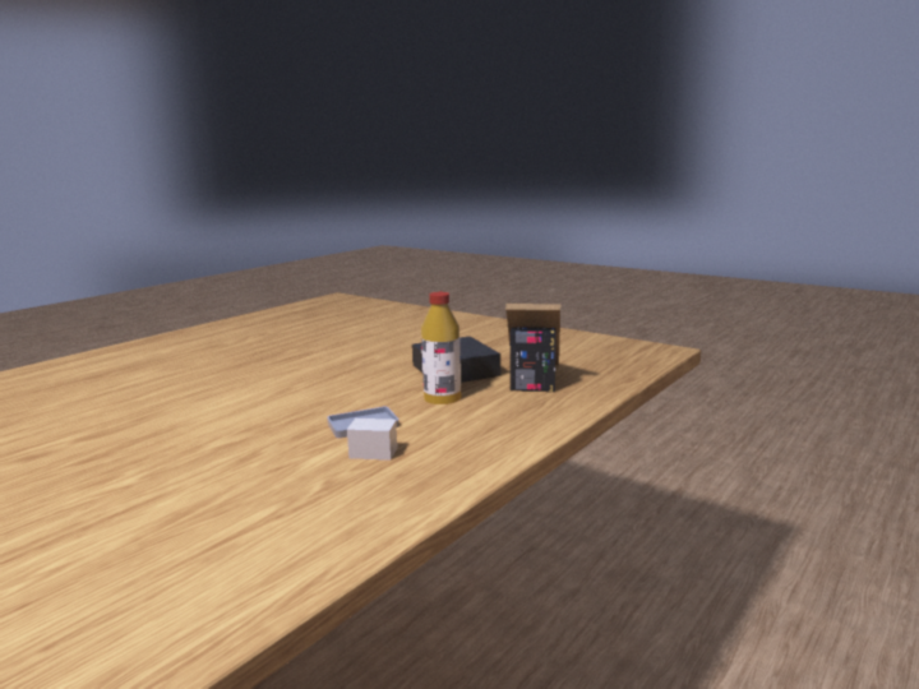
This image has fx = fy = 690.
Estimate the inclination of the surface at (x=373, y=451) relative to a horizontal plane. Approximately 90 degrees
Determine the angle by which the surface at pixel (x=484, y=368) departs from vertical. Approximately 0 degrees
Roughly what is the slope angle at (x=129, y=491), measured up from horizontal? Approximately 0 degrees
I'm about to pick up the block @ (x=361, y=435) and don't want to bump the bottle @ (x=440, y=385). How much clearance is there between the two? Approximately 16.1 cm
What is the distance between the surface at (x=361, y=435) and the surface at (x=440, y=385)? Approximately 20.7 cm
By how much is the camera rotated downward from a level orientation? Approximately 16 degrees
